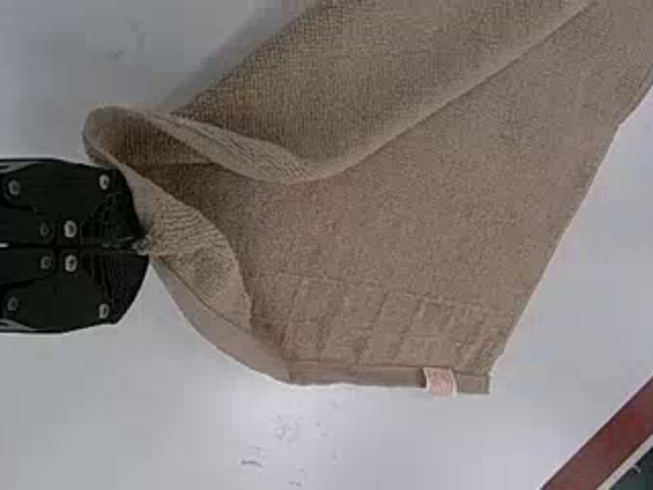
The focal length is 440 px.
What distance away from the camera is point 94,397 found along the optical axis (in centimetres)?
25.3

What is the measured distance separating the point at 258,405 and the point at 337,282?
0.333ft

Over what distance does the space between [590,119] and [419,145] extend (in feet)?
0.463

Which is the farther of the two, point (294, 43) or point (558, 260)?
point (558, 260)

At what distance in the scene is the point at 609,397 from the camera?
0.455 m

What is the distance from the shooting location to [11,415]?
23.7cm

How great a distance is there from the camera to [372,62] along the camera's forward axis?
0.264 metres

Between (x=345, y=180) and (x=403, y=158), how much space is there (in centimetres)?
4.3

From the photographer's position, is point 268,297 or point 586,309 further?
point 586,309

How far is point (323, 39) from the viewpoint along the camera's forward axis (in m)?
0.252

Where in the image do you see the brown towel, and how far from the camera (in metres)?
[407, 223], 0.292 metres

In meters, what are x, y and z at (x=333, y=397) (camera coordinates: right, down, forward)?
(0.005, 0.110, 0.321)

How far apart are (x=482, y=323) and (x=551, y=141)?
141 millimetres

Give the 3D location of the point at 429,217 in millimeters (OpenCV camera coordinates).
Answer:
(67, -18, 298)

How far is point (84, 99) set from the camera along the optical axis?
8.83 inches

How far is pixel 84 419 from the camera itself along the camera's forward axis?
0.254 metres

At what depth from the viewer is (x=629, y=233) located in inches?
14.71

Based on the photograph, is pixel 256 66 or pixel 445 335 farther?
pixel 445 335
